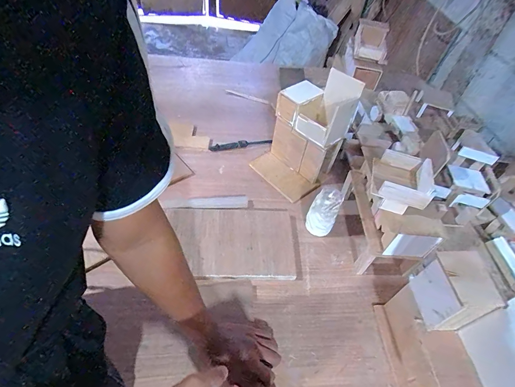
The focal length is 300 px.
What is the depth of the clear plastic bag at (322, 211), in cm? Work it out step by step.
Opposite edges: (335, 186), (313, 235)
Actual size ≈ 12.6 cm
Size in the image = √((335 - 313)² + (235 - 186)²) = 54 px
Distance from the camera = focal length · actual size / size in the image = 300 · 12.6 / 54 = 70.0 cm
